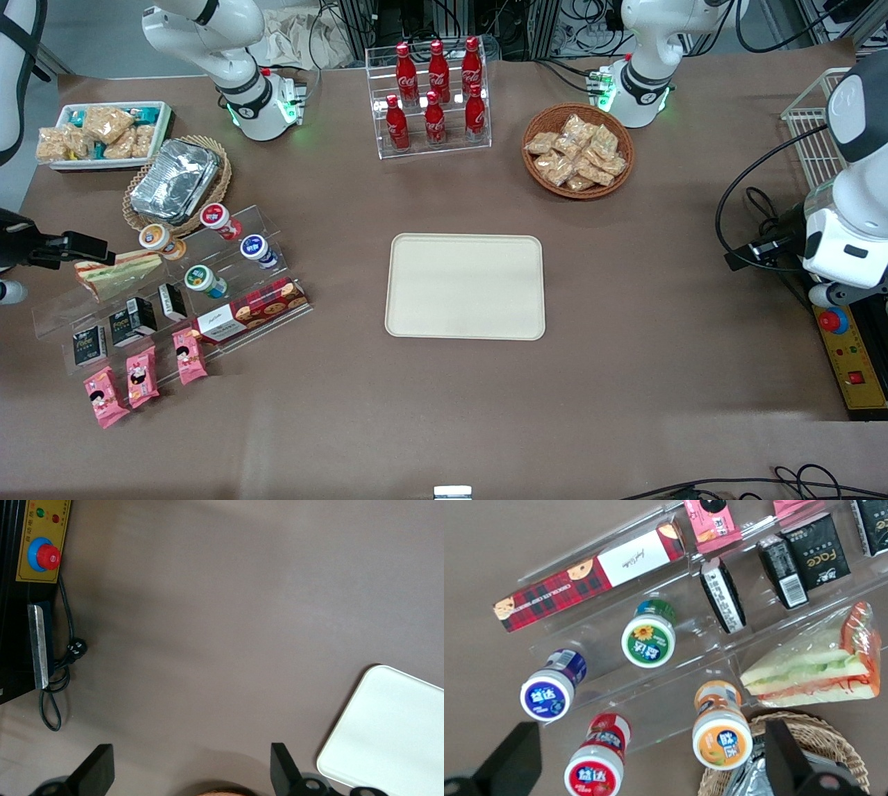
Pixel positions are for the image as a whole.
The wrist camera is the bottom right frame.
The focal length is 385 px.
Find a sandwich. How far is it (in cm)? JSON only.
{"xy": [815, 667], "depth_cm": 33.1}
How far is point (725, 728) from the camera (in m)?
0.347
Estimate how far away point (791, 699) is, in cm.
37.6
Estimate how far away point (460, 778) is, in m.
0.101
